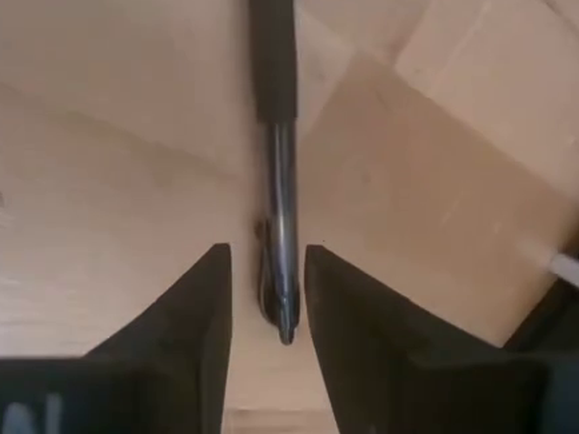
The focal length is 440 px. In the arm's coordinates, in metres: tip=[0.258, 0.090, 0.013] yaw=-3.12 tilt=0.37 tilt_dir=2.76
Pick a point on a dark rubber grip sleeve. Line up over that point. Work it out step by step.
Dark rubber grip sleeve: at (278, 39)
Spot straight below the gripper: (239, 209)
Offset right in the picture ≈ 0.008 m
Offset up in the picture ≈ 0.050 m
Picture right, in the arm's axes = (cos(yaw), sin(yaw)) = (cos(-3.12), sin(-3.12)) = (-1.000, -0.022)
Picture up, in the arm's axes = (-sin(yaw), cos(yaw)) = (0.022, -1.000)
Move = offset right × picture right + offset up × picture up = 0.008 × (-1.000, -0.022) + 0.050 × (0.022, -1.000) = (-0.007, -0.050) m
Target = tip + move = (0.258, 0.090) + (-0.007, -0.050) = (0.251, 0.040) m
Length of the move = √((-0.007)² + (-0.050)²) = 0.050 m
Lined up to begin with (within 0.02 m)? 0.050 ≥ 0.02, so no
